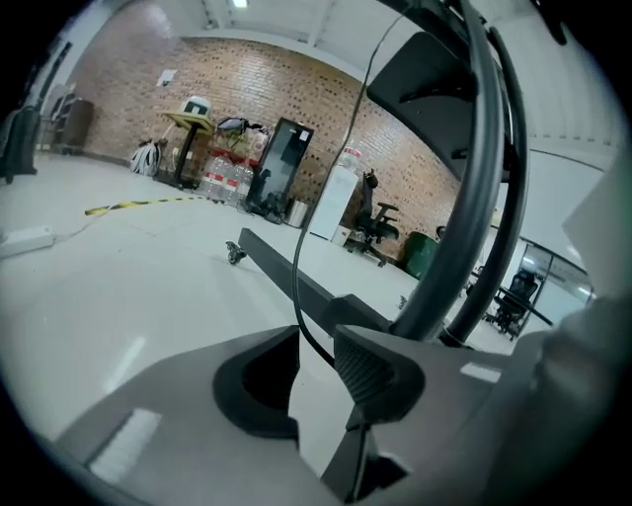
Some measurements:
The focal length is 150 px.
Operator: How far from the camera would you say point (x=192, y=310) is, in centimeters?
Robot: 21
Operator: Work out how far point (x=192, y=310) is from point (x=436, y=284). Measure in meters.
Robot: 0.36
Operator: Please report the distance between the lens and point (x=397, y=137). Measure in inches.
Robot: 72
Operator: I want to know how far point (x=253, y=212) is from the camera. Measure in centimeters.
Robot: 145
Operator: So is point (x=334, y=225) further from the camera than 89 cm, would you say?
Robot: Yep
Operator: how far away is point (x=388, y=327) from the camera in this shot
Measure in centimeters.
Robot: 17
